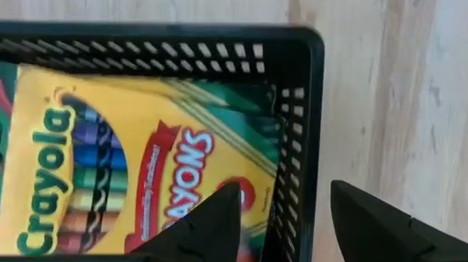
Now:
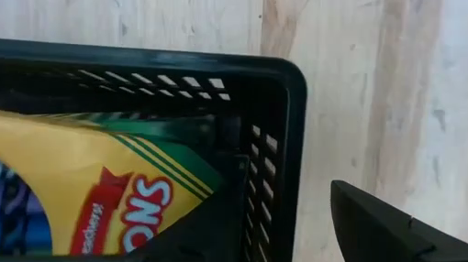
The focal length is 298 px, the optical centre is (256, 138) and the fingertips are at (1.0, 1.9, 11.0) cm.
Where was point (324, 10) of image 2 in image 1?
[338, 7]
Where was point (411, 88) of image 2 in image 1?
[411, 69]
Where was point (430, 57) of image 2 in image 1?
[426, 43]
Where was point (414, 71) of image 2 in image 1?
[413, 55]
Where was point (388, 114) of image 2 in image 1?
[391, 91]
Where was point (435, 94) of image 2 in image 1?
[431, 75]
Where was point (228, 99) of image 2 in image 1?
[263, 71]
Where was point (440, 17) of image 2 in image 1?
[435, 10]
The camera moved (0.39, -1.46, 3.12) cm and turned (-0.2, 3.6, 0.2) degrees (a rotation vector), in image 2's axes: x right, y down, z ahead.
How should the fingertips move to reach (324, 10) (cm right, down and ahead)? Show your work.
Same point in image 1: (338, 7)
Lens distortion: small
Without the rotation = (338, 7) rotated by (0.2, -3.6, -0.2) degrees = (318, 7)
Shift in x = 318 - 324 = -6 px, too small to triangulate
Estimated depth ≈ 11.7 cm
Right of the camera = (x - centre x) · depth / focal length = (324 - 256) · 11.7 / 298 = 2.7 cm
Down from the camera = (y - centre y) · depth / focal length = (10 - 138) · 11.7 / 298 = -5.0 cm
From the fingertips = (right, down, depth) - fingertips = (2.7, -5.0, 11.7) - (1.0, 1.9, 11.0) = (1.7, -6.9, 0.7) cm
Between the fingers? no
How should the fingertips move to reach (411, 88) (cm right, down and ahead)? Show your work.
Same point in image 1: (411, 69)
Lens distortion: small
Without the rotation = (411, 69) rotated by (0.2, -3.6, -0.2) degrees = (388, 69)
Shift in x = 388 - 411 = -23 px
Pixels from centre = 388 - 256 = 132 px
Depth = (focal length · move right - pixels from centre · move ahead) / shift = (298 · 0.39 - 132 · 3.12) / (-23) = (116.22 - 411.84) / (-23) = -295.62 / (-23) = 12.9 cm
Right of the camera = (x - centre x) · depth / focal length = (411 - 256) · 12.9 / 298 = 6.7 cm
Down from the camera = (y - centre y) · depth / focal length = (88 - 138) · 12.9 / 298 = -2.2 cm
From the fingertips = (right, down, depth) - fingertips = (6.7, -2.2, 12.9) - (1.0, 1.9, 11.0) = (5.7, -4.1, 1.9) cm
Between the fingers? no
